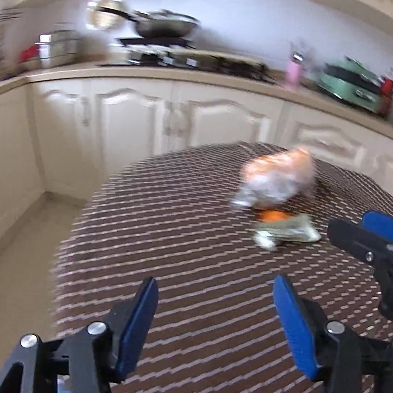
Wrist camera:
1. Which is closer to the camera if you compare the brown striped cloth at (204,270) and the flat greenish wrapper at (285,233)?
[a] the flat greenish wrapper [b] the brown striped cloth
[b] the brown striped cloth
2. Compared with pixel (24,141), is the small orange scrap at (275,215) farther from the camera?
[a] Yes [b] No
[b] No
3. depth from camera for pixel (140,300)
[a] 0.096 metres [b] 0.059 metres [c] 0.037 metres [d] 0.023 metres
[a] 0.096 metres
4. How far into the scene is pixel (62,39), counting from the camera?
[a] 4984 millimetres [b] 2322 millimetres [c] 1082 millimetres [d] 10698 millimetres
[c] 1082 millimetres
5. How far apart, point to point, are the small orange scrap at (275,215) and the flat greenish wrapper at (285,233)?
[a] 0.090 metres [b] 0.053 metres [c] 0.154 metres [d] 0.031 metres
[d] 0.031 metres
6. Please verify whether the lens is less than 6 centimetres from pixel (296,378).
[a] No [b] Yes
[a] No
